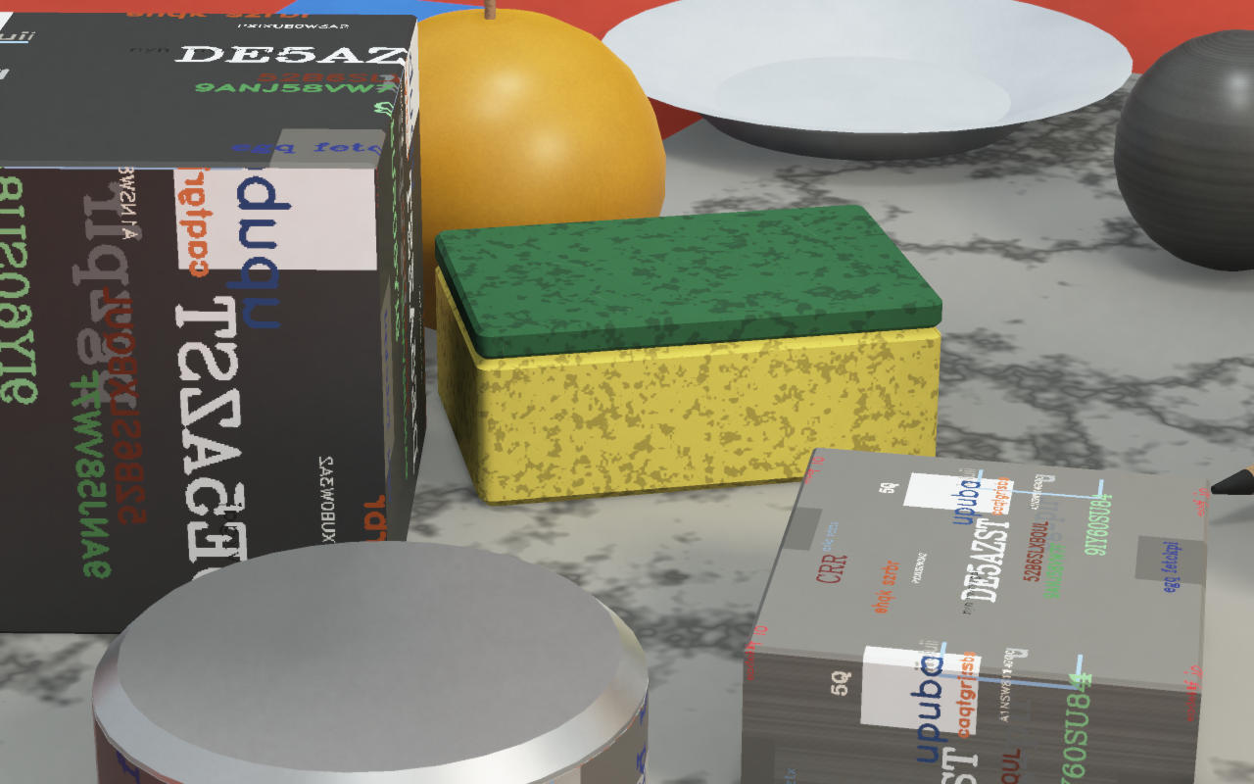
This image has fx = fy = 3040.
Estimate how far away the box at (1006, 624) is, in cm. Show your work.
Physical span ≈ 7.1 cm
Endpoints: (757, 614), (1203, 632)
Apparent span = sqrt((1203 - 757)^2 + (632 - 614)^2) = 446 px
Depth = focal length * physical span / apparent span = 3040 * 7.1 / 446 = 48.4 cm
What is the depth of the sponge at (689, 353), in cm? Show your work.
Physical span ≈ 10.6 cm
Endpoints: (437, 370), (939, 338)
Apparent span = sqrt((939 - 437)^2 + (370 - 338)^2) = 503 px
Depth = focal length * physical span / apparent span = 3040 * 10.6 / 503 = 64.1 cm
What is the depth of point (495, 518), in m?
0.593
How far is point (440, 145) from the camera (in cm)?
64.1
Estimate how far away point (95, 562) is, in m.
0.541
